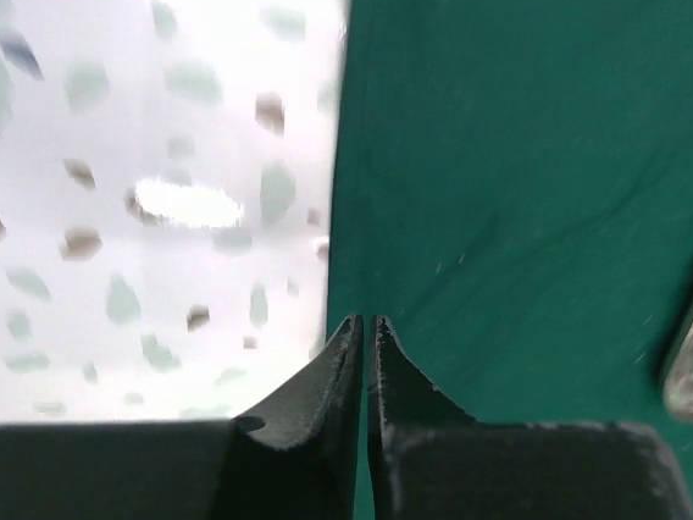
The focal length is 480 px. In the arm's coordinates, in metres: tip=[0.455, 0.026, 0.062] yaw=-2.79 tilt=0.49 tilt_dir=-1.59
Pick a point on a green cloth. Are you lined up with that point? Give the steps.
Green cloth: at (559, 111)
Spot straight below the gripper: (351, 259)
Gap right in the picture ≈ 0.081 m
Gap up in the picture ≈ 0.056 m
Picture right, in the arm's axes = (cos(yaw), sin(yaw)) = (cos(-2.79), sin(-2.79)) = (-0.939, -0.344)
Picture up, in the arm's axes = (-sin(yaw), cos(yaw)) = (0.344, -0.939)
Move = gap right × picture right + gap up × picture up = 0.081 × (-0.939, -0.344) + 0.056 × (0.344, -0.939) = (-0.057, -0.080) m
Target = tip + move = (0.455, 0.026) + (-0.057, -0.080) = (0.398, -0.054) m
Length of the move = √((-0.057)² + (-0.080)²) = 0.098 m
Lined up (within 0.02 m)? 0.098 ≥ 0.02, so no
